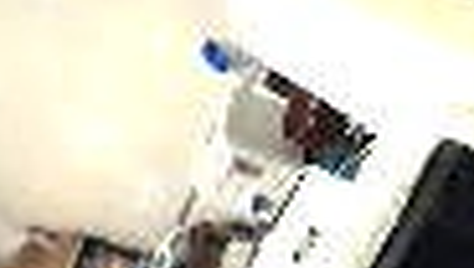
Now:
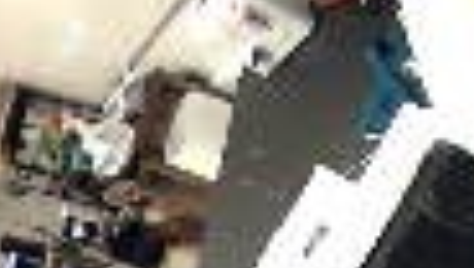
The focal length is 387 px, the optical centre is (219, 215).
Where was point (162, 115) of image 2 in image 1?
[206, 265]
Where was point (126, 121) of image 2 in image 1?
out of view
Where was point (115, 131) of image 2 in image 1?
out of view
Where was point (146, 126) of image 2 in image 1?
out of view
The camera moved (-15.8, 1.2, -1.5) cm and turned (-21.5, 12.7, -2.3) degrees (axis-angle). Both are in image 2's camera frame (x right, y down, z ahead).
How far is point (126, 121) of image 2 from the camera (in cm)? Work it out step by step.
In image 1: out of view, so can't triangulate
Depth by eye ≈ 148.8 cm
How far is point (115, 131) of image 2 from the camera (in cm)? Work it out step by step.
In image 1: out of view, so can't triangulate
Depth by eye ≈ 145.5 cm
